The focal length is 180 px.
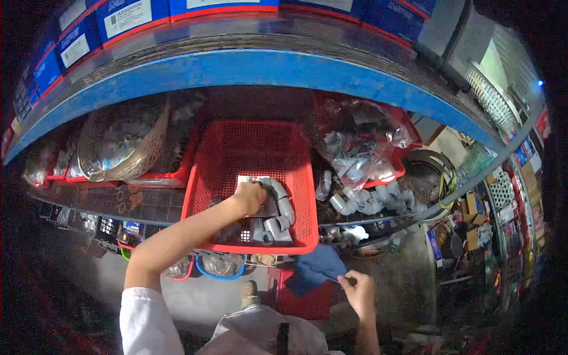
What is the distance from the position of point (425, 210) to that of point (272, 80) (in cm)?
74.2

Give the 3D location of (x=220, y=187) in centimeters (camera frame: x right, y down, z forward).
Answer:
(-16.0, 2.0, 48.2)

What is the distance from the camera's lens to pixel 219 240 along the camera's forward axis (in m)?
0.385

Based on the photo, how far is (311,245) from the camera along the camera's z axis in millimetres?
333

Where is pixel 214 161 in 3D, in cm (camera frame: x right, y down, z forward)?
(-17.6, -4.9, 47.8)

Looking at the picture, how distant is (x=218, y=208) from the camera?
30.6 centimetres

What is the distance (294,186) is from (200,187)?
0.820ft

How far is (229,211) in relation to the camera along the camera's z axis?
31.3cm

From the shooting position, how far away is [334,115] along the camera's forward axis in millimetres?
429

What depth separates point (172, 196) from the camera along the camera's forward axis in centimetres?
45.7

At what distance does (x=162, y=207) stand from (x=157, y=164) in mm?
136

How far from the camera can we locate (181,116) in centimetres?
42.6

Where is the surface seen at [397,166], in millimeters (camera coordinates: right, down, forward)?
(395, -43, 511)

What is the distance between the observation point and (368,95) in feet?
0.427

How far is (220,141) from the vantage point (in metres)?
0.470
